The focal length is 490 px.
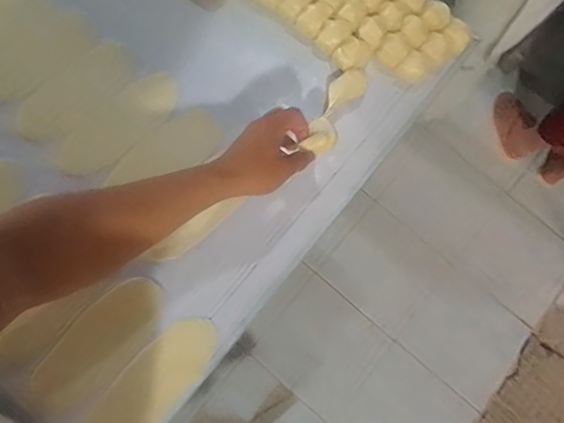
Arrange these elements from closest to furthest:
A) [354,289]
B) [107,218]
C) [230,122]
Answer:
[107,218] → [230,122] → [354,289]

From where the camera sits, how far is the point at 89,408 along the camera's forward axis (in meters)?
0.555

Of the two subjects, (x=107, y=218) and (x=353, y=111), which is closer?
(x=107, y=218)

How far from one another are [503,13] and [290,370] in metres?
1.023

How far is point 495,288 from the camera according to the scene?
5.184 ft

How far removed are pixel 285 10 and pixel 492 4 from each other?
48.0 cm

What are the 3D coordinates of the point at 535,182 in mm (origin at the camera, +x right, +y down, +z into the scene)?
(829, -94, 1612)

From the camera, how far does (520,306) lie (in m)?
1.537

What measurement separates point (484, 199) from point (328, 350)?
29.18 inches

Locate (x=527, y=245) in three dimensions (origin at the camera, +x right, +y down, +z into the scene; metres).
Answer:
(0.802, 0.111, 1.607)

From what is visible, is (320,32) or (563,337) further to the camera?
(563,337)

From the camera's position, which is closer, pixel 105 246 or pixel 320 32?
pixel 105 246

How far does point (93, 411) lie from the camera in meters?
0.554

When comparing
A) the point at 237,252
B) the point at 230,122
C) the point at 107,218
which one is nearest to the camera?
the point at 107,218

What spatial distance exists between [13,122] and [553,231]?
63.16 inches

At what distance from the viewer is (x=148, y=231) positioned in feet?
1.543

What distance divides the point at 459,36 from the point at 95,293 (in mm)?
628

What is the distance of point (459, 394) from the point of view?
4.866 ft

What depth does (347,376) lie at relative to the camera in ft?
4.595

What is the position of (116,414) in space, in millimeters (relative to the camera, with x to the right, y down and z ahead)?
(-192, 234, 556)

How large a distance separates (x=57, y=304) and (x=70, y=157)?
191 millimetres

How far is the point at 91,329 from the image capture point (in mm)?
577

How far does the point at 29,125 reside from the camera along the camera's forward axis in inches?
25.14
